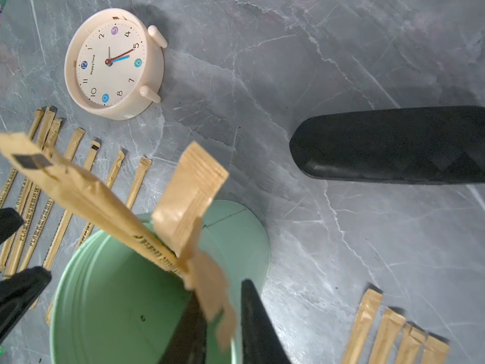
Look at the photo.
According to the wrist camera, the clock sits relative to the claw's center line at 69 millimeters up.
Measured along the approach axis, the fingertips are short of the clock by 248 millimeters.
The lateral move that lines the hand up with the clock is 131 millimeters left.
